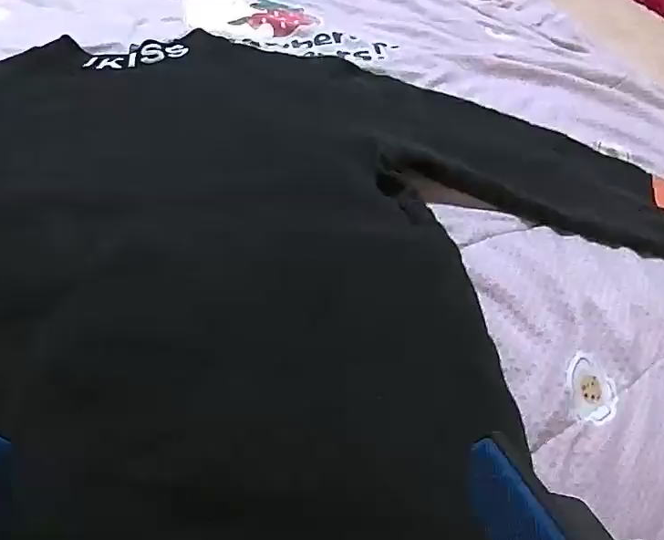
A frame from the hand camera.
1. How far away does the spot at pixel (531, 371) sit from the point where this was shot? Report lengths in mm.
That's 238 mm.
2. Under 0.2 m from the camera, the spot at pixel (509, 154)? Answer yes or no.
No.
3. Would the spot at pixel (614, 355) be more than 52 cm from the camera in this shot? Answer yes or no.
No.
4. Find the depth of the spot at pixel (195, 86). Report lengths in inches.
Depth: 16 in.
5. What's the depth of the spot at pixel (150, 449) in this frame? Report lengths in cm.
About 19 cm.
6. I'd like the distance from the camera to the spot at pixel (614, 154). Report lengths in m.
I'd say 0.42 m.
